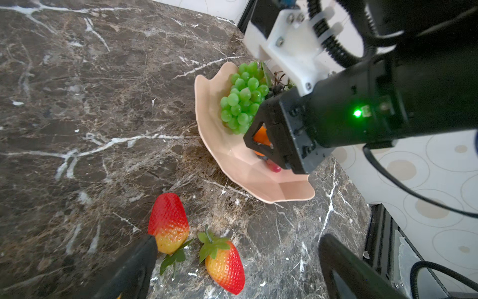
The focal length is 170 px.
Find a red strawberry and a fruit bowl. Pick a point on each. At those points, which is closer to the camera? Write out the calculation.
Red strawberry: at (168, 227), depth ≈ 16.9 cm
Fruit bowl: at (272, 187), depth ≈ 25.9 cm
Compare the depths: 16.9 < 25.9
Closer to the camera: red strawberry
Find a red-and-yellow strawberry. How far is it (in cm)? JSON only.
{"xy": [224, 268], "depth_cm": 18.1}
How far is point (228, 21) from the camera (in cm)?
55.6
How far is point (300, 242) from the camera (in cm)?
28.7
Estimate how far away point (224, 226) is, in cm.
23.3
